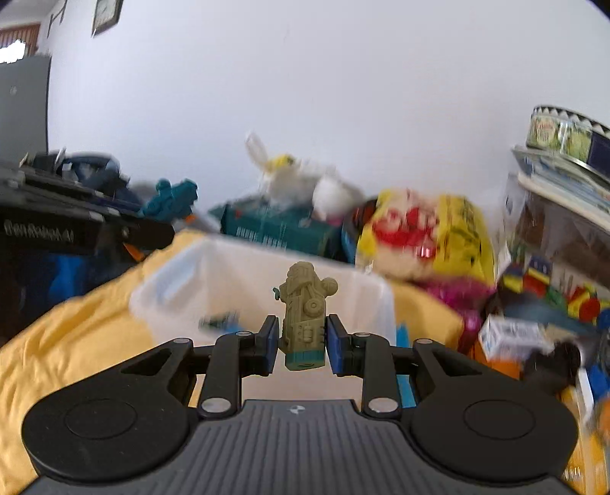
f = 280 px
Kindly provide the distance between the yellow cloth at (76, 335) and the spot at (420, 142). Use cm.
77.7 cm.
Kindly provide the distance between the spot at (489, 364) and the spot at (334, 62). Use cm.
69.8 cm.
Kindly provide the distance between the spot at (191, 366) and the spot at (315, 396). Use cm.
20.4 cm.
